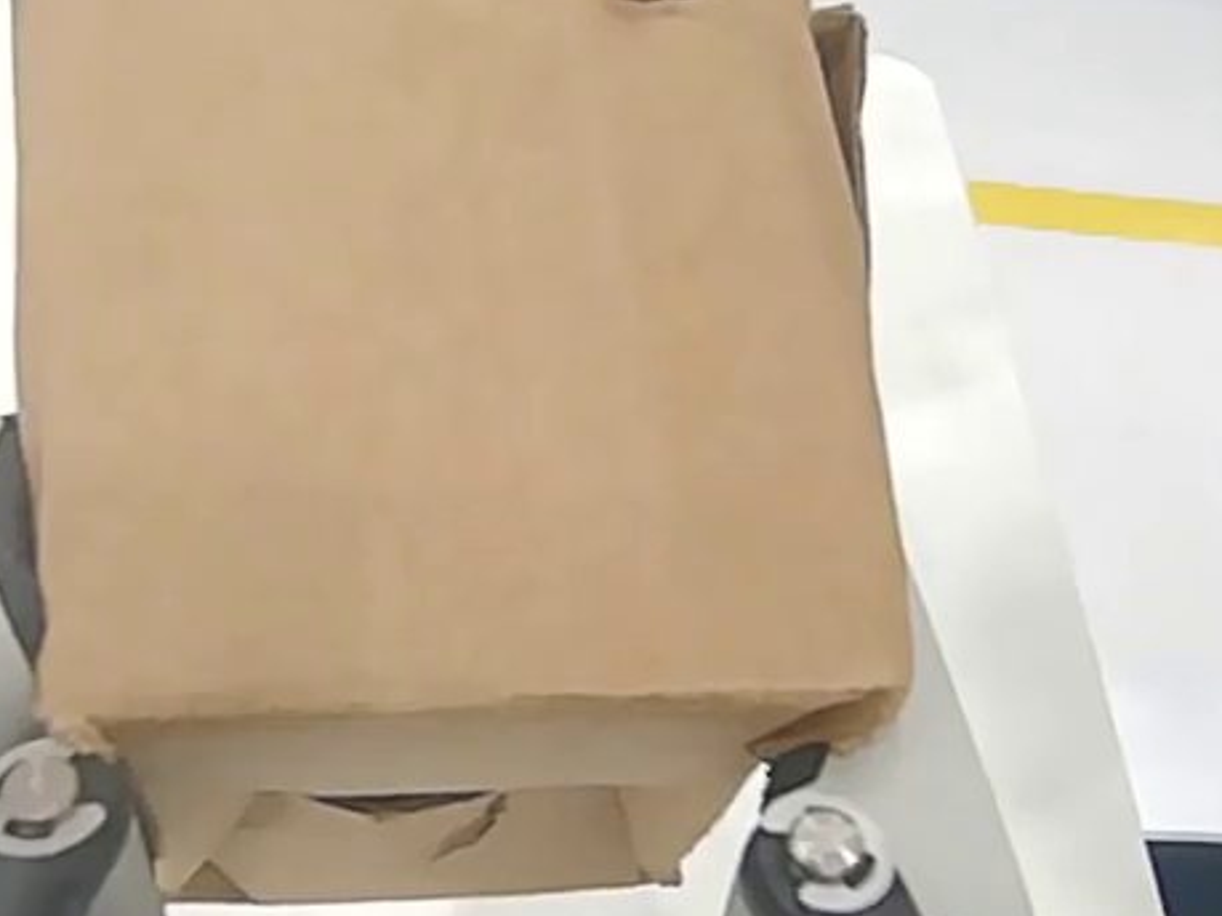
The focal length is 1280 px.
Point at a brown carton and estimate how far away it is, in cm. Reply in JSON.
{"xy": [456, 448], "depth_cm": 10.2}
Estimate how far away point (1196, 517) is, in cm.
127.5
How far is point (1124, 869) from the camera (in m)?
0.354
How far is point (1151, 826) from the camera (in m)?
0.629
